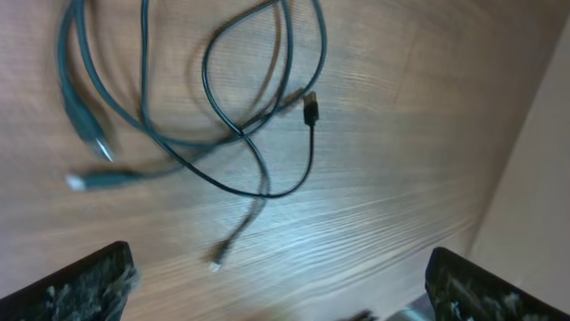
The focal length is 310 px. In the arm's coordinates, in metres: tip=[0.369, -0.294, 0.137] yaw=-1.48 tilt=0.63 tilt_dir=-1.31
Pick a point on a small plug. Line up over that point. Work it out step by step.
Small plug: pixel (310, 106)
Spot straight below the gripper: (156, 138)
Error right in the image ≈ 0.129 m
Error up in the image ≈ 0.008 m
Image right, in the arm's axes = (cos(yaw), sin(yaw)) = (cos(-1.48), sin(-1.48)) = (0.091, -0.996)
Image up, in the arm's axes = (-sin(yaw), cos(yaw)) = (0.996, 0.091)
Move = error right · image right + error up · image up = 0.129 · (0.091, -0.996) + 0.008 · (0.996, 0.091) = (0.020, -0.128) m
New position = tip + move = (0.369, -0.294) + (0.020, -0.128) = (0.389, -0.422) m
Distance to move = √(0.020² + (-0.128)²) = 0.130 m
Lined up before the move (within 0.02 m)? 0.130 ≥ 0.02, so no
